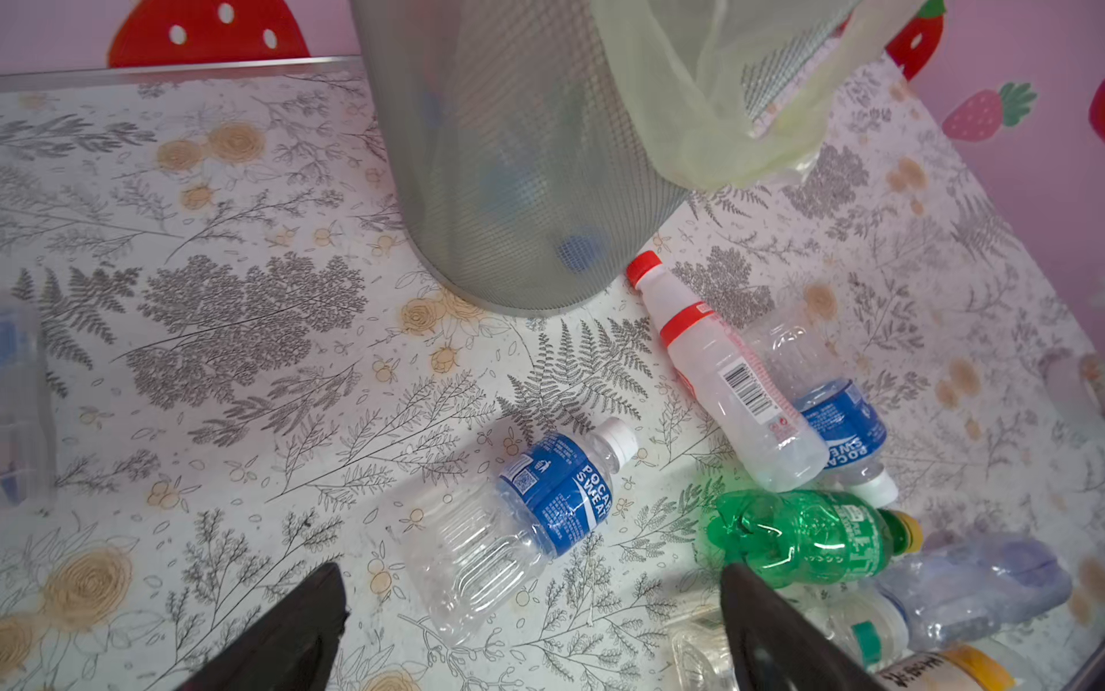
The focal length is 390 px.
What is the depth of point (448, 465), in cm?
28.1
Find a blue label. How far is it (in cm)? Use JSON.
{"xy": [846, 421], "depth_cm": 29.3}
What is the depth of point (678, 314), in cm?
31.7
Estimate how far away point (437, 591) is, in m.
0.26
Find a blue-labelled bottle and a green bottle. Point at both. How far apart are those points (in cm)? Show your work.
Blue-labelled bottle: pixel (489, 545), depth: about 27.1 cm
Green bottle: pixel (807, 536), depth: about 26.1 cm
Offset in the image plane: about 21.7 cm
Depth offset = 27.1 - 26.1 = 1.0 cm
Total distance = sqrt(offset in the image plane^2 + depth offset^2) = sqrt(21.7^2 + 1.0^2) = 21.7 cm
